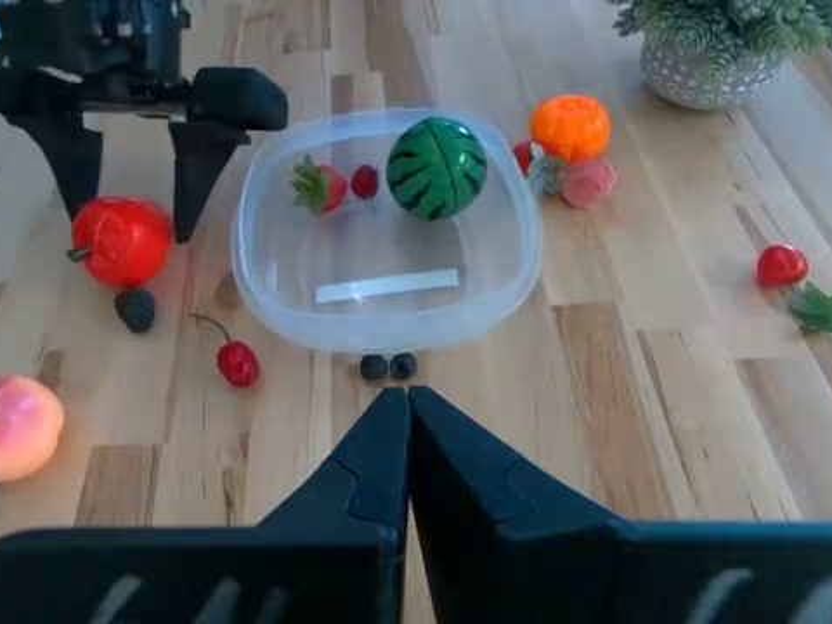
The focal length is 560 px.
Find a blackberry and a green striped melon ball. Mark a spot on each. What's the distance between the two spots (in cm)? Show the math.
Blackberry: pixel (137, 311), depth ≈ 34.1 cm
Green striped melon ball: pixel (439, 169), depth ≈ 33.2 cm
Offset across the image ≈ 20.0 cm
Depth offset = 34.1 - 33.2 = 0.9 cm
Total distance = √(offset across the image² + depth offset²) = √(20.0² + 0.9²) = 20.0 cm
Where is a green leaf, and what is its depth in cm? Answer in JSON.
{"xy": [825, 309], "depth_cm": 31.6}
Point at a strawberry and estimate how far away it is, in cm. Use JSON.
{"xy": [312, 182], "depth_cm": 37.9}
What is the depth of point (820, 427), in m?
0.285
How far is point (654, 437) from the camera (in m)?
0.288
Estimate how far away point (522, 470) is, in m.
0.071
